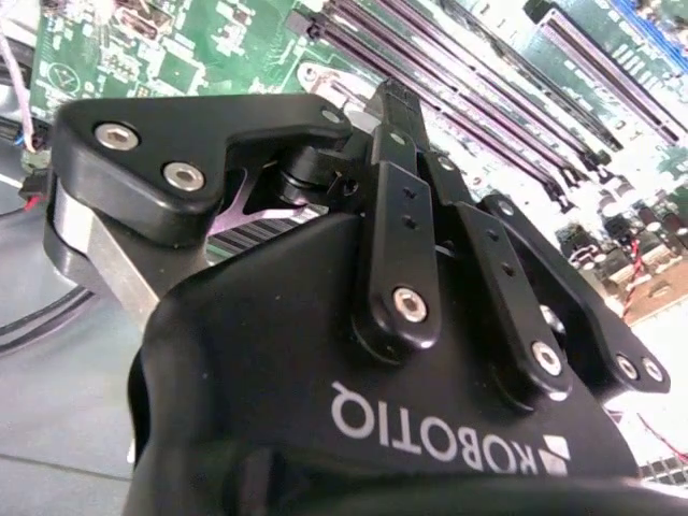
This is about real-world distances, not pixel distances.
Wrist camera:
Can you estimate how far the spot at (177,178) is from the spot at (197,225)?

0.008 meters.

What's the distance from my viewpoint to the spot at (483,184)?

0.208 meters.

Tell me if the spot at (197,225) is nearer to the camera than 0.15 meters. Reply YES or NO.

YES.

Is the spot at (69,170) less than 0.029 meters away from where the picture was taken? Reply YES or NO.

NO.

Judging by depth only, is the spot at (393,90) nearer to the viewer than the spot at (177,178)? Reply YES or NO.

NO.

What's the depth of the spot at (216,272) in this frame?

0.062 meters.

